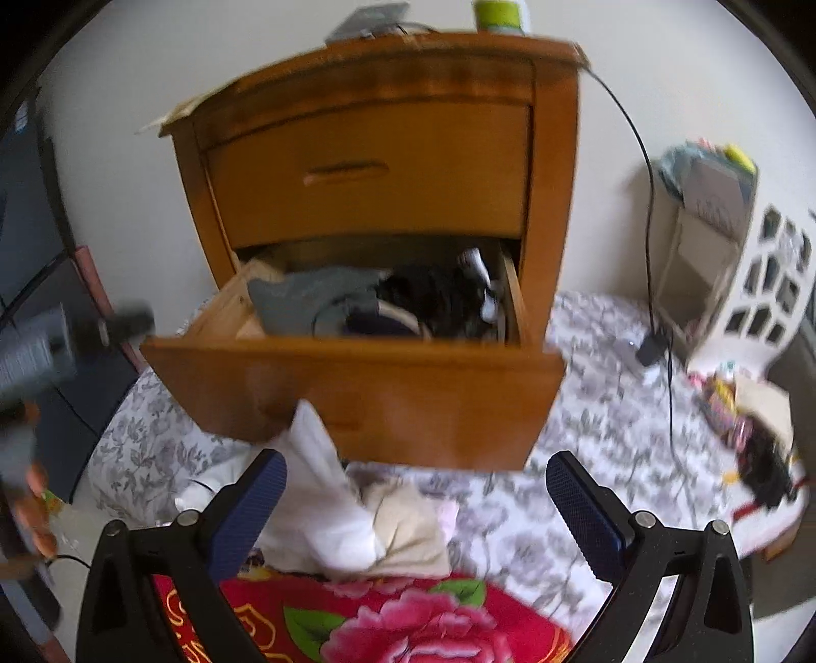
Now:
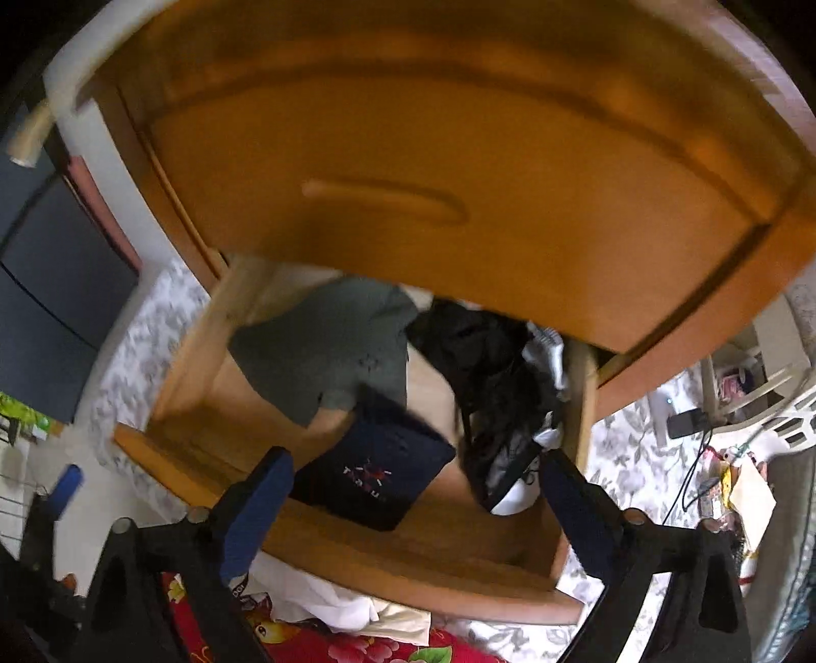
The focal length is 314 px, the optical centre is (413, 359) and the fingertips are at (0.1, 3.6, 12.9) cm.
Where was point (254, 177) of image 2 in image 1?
[275, 179]
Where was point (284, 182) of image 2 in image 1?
[292, 178]
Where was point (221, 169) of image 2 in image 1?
[254, 178]
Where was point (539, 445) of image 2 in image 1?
[488, 323]
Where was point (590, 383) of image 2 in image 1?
[509, 272]
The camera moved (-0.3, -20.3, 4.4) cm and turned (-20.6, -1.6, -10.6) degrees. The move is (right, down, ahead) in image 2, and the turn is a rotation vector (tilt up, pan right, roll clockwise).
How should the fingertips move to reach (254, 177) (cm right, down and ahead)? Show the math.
Match in image 1: (275, 179)
Lens distortion: too large to triangulate
Estimated depth: about 15.1 cm
Right of the camera: about -9.8 cm
Down from the camera: about -11.2 cm
From the fingertips = (right, down, depth) - fingertips = (-9.8, -11.2, 15.1) - (0.1, 3.6, 12.9) = (-9.9, -14.8, 2.2) cm
Between the fingers? no
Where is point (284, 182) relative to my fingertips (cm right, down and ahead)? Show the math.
Match in image 1: (292, 178)
Lens distortion: too large to triangulate
Estimated depth: about 15.2 cm
Right of the camera: about -7.6 cm
Down from the camera: about -10.4 cm
From the fingertips = (right, down, depth) - fingertips = (-7.6, -10.4, 15.2) - (0.1, 3.6, 12.9) = (-7.7, -14.0, 2.3) cm
Between the fingers? no
